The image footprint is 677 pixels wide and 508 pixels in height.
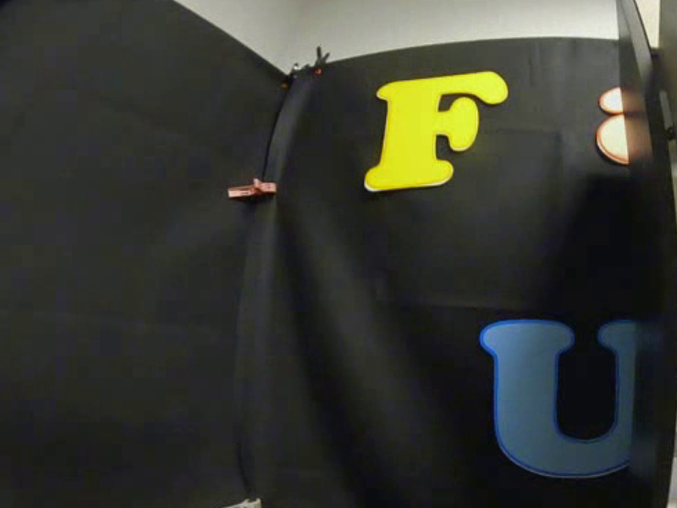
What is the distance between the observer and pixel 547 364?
2.212 feet

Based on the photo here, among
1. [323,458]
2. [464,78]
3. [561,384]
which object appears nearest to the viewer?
[561,384]

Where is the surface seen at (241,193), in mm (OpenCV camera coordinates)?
(-212, -151, 930)

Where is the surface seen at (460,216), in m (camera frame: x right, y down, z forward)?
(0.224, -0.083, 0.815)

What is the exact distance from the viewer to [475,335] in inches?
29.33

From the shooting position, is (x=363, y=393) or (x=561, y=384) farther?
(x=363, y=393)

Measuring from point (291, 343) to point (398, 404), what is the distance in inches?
9.97

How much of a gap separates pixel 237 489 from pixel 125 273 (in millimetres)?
502

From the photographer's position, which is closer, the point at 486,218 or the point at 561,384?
the point at 561,384

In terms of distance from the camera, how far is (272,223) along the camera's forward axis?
951 millimetres

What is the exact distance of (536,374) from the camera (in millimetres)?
679

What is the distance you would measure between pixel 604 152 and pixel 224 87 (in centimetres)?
82.1

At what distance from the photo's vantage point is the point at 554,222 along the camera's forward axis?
734mm

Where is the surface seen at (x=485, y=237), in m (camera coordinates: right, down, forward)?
(0.265, -0.039, 0.783)

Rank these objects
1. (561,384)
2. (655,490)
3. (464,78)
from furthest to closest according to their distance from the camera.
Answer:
(464,78)
(561,384)
(655,490)

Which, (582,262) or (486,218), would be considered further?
(486,218)

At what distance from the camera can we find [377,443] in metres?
0.76

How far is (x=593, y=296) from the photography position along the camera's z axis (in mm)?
666

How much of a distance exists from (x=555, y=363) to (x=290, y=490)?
60.2 cm

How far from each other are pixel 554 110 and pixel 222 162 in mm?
688

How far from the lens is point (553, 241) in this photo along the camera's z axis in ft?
2.38

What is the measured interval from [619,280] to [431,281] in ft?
1.13

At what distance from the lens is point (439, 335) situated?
0.77m
